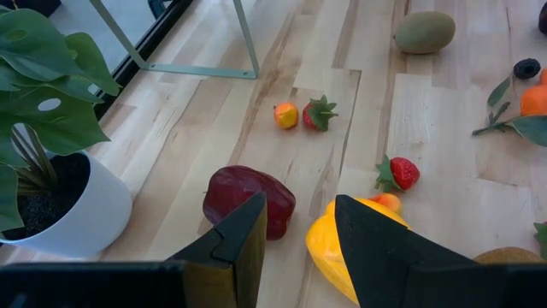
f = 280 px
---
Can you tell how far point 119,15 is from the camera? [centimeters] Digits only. 53.0
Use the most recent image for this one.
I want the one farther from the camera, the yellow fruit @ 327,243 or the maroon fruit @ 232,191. maroon fruit
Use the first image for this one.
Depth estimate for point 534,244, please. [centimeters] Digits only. 23.2
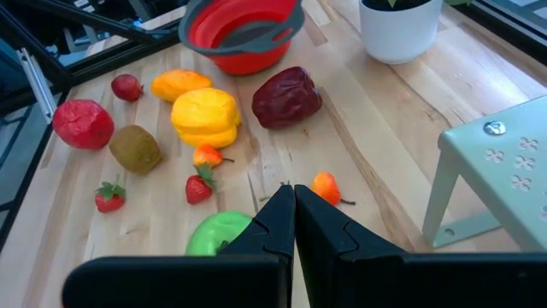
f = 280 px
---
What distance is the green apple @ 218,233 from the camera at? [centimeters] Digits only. 23.0
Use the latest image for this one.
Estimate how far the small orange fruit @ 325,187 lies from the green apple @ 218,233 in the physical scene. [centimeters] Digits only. 10.9
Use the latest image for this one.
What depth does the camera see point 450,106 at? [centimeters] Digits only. 31.3
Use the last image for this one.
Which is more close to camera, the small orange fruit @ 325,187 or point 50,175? small orange fruit @ 325,187
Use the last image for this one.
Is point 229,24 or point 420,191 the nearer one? point 420,191
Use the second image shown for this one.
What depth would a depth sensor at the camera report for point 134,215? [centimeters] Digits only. 35.0
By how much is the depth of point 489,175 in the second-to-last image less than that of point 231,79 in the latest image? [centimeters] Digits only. 19.4
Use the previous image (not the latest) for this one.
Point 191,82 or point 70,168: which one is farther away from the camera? point 191,82
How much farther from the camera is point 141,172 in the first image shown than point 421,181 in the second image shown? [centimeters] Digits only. 7.3
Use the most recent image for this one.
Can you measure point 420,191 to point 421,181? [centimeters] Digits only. 1.1
